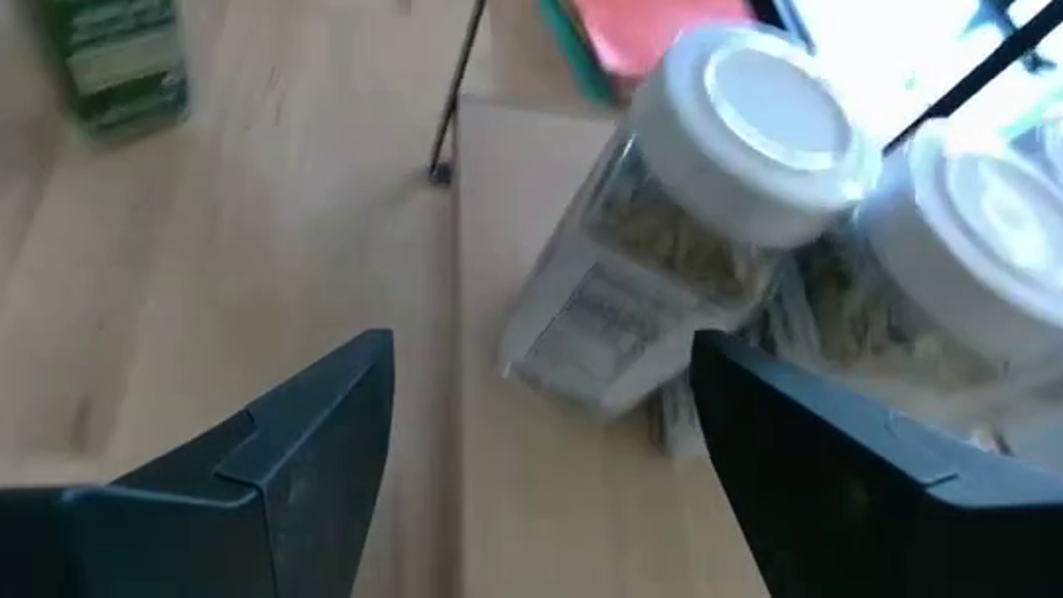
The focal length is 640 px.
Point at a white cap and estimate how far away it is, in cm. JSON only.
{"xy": [760, 156], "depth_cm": 10.8}
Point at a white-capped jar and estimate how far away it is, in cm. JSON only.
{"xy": [936, 303], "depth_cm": 11.9}
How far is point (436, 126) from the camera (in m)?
0.297
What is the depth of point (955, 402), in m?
0.136
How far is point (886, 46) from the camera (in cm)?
211.4
